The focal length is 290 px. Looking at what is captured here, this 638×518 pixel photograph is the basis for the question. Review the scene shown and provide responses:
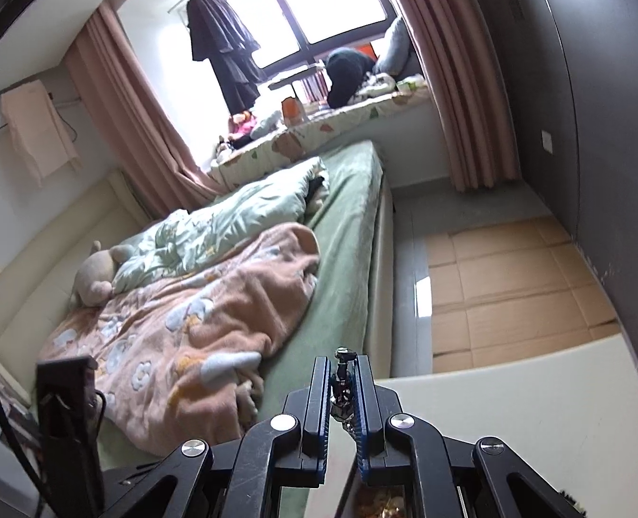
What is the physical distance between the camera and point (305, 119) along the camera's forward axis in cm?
168.4

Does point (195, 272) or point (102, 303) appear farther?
point (102, 303)

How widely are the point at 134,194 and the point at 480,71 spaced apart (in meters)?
2.56

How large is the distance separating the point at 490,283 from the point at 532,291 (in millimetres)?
171

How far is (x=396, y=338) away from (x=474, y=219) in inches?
30.58

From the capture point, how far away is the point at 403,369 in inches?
33.52

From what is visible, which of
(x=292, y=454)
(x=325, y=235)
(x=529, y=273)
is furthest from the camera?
(x=529, y=273)

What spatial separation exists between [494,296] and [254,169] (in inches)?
61.55

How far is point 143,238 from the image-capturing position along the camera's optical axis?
1454 millimetres

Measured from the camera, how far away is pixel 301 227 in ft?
2.40

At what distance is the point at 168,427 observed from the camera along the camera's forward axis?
0.35m

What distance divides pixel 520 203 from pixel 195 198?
202.5cm

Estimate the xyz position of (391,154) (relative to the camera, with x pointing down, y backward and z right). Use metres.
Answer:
(-0.617, -1.599, 0.412)

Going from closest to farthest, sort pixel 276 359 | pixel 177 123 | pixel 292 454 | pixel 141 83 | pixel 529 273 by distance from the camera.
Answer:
1. pixel 292 454
2. pixel 276 359
3. pixel 529 273
4. pixel 141 83
5. pixel 177 123

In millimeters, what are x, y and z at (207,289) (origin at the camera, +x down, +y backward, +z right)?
(65, -625, -251)

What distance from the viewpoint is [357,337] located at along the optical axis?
55.2 centimetres

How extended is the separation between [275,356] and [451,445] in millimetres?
465

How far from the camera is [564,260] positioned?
849 mm

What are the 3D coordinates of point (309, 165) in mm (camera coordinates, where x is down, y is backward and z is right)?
(-350, -1063, -37)

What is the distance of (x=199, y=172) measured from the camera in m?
1.91

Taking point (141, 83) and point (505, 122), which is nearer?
point (505, 122)

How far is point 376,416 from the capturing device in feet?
0.24
